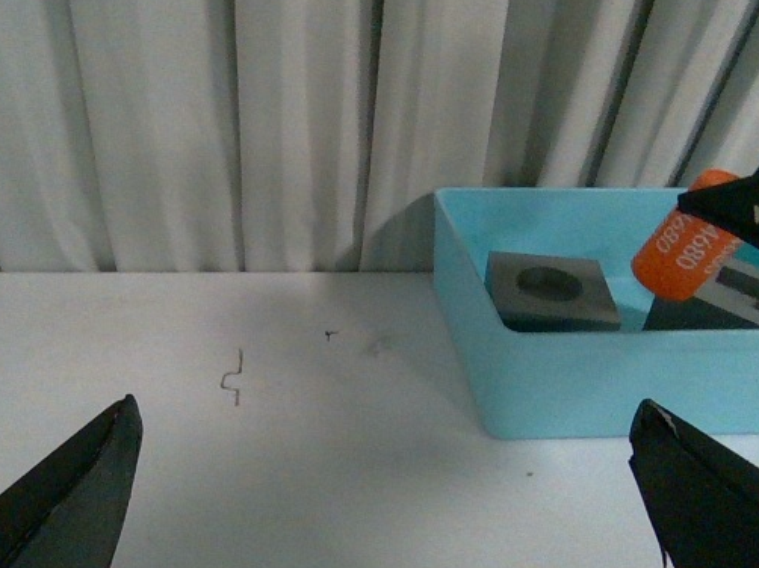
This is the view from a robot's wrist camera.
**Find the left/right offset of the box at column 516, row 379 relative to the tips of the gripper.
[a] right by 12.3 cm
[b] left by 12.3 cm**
[a]

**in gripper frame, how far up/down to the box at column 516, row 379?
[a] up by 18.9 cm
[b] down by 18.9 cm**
[b]

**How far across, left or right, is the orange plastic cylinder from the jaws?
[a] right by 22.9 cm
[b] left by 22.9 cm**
[a]

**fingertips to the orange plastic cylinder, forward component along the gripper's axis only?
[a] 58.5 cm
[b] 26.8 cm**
[b]

